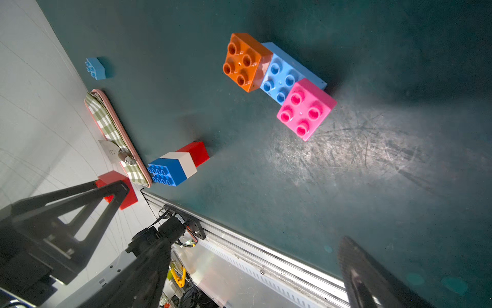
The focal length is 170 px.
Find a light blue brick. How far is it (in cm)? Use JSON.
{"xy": [94, 66], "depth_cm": 39.9}
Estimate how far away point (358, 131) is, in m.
0.150
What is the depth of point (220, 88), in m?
0.224
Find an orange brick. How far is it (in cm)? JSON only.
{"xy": [248, 58], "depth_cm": 13.9}
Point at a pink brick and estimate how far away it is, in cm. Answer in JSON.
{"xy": [308, 105], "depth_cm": 12.7}
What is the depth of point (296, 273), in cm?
29.4
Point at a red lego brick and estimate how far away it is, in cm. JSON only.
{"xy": [197, 150], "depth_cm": 28.9}
